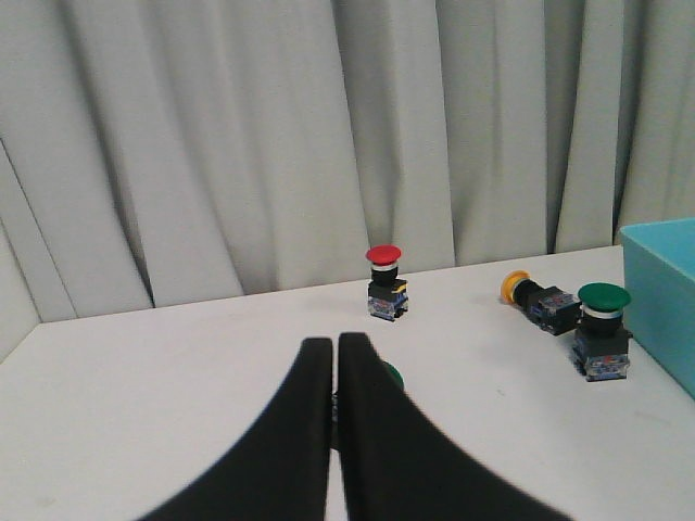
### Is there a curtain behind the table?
Yes, a pale curtain.

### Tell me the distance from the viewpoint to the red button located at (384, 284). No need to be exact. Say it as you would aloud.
Fifty-seven centimetres

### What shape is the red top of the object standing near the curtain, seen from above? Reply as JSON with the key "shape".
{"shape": "round"}

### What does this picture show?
Dark gripper fingers reach over a white table holding several small black objects with colored round tops, with part of a teal container at the right and a pale curtain behind.

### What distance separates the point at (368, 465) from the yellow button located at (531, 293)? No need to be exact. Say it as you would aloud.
Fifty centimetres

